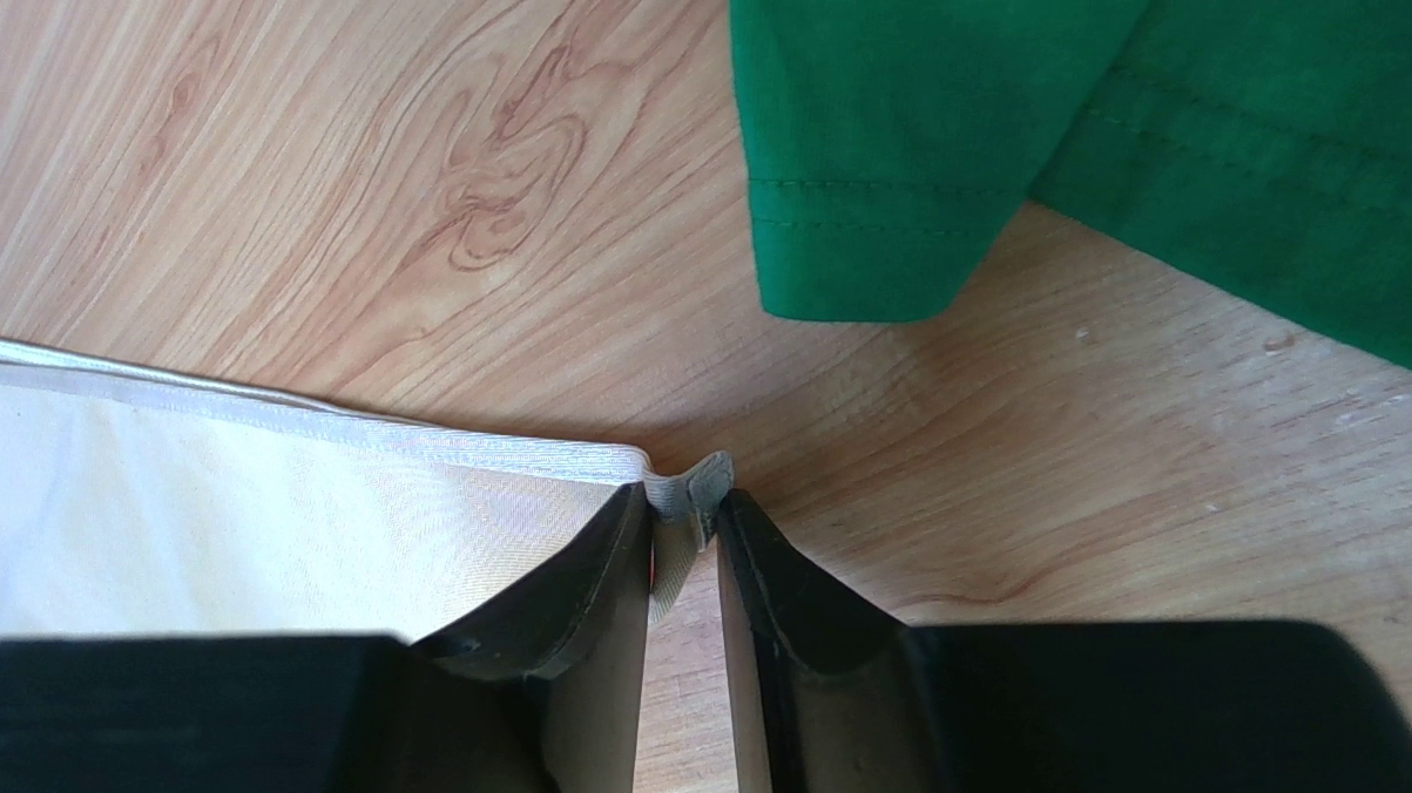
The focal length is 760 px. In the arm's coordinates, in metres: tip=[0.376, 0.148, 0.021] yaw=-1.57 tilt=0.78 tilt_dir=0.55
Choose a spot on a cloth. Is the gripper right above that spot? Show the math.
Cloth: pixel (1225, 127)
Going straight down, the gripper lands at: (689, 506)
Error right in the image ≈ 0.080 m
Error up in the image ≈ 0.065 m
Image right, in the arm's axes = (cos(yaw), sin(yaw)) = (cos(-1.57), sin(-1.57)) = (0.001, -1.000)
Image up, in the arm's axes = (-sin(yaw), cos(yaw)) = (1.000, 0.001)
Move = error right × image right + error up × image up = 0.080 × (0.001, -1.000) + 0.065 × (1.000, 0.001) = (0.065, -0.080) m
New position = tip + move = (0.376, 0.148) + (0.065, -0.080) = (0.441, 0.068) m
Distance to move = √(0.065² + (-0.080)²) = 0.103 m
Lined up (within 0.02 m)? 0.103 ≥ 0.02, so no
